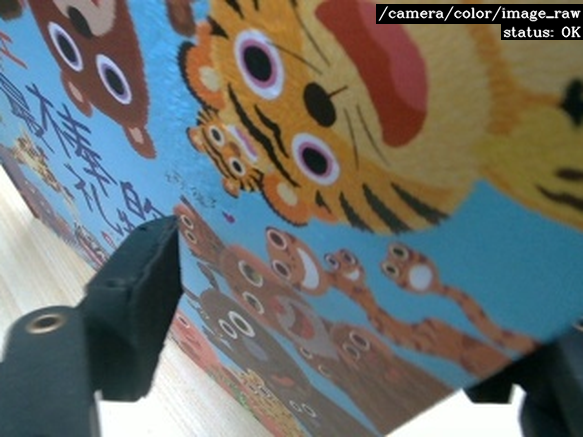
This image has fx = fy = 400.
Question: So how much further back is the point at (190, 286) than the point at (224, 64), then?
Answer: 84 mm.

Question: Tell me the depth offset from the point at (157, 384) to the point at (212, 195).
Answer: -127 mm.

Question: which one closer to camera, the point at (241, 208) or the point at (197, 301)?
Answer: The point at (241, 208).

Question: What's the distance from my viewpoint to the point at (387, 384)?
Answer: 102 mm.

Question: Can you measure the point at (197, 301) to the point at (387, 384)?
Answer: 86 mm.

